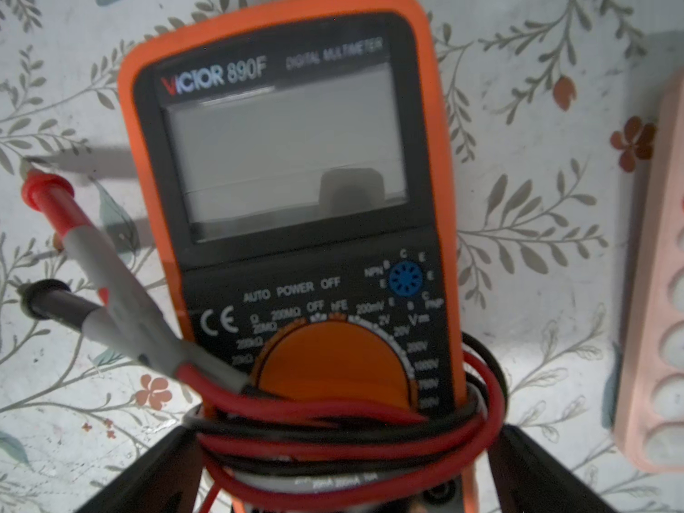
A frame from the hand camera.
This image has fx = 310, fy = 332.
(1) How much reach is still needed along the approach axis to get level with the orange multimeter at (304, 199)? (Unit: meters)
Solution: 0.014 meters
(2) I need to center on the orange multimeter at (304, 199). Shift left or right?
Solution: Left
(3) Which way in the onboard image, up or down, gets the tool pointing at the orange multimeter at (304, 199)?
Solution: Up
